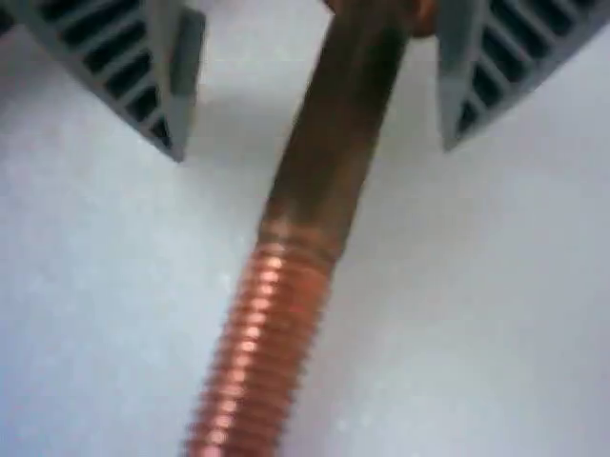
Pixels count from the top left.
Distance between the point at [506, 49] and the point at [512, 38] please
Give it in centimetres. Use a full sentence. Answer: The segment joining the point at [506, 49] and the point at [512, 38] has a length of 0.4 cm.
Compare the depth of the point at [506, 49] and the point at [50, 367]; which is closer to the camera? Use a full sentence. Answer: Between the point at [506, 49] and the point at [50, 367], the one closer to the camera is the point at [506, 49].
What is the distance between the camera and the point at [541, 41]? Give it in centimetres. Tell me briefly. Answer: The camera depth at the point at [541, 41] is 7.6 cm.
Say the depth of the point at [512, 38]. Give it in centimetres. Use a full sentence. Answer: The range from the camera to the point at [512, 38] is 7.8 cm.
